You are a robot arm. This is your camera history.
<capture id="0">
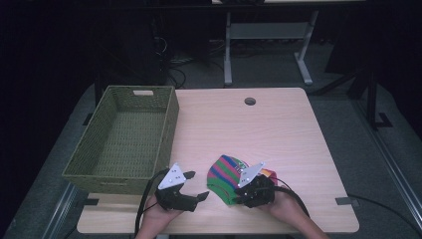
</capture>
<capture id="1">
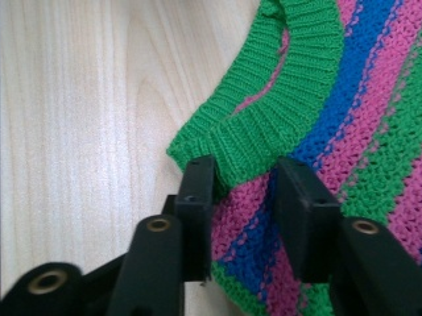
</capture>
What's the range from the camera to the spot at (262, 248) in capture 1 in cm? 8.5
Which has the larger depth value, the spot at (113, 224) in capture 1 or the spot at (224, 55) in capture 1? spot at (224, 55) in capture 1
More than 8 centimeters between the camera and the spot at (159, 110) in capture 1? Yes
